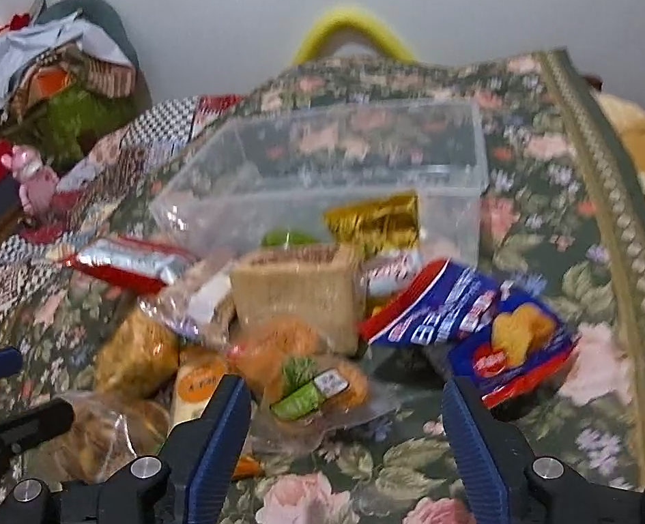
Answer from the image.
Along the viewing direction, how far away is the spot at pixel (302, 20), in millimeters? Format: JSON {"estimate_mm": 1350}
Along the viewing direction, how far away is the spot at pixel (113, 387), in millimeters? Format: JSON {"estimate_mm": 236}
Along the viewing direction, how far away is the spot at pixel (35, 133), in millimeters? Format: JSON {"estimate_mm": 1307}
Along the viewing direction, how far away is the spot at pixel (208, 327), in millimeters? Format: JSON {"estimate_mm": 227}
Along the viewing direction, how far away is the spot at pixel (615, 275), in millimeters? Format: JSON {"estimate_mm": 240}
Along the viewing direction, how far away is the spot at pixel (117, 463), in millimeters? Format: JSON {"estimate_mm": 186}
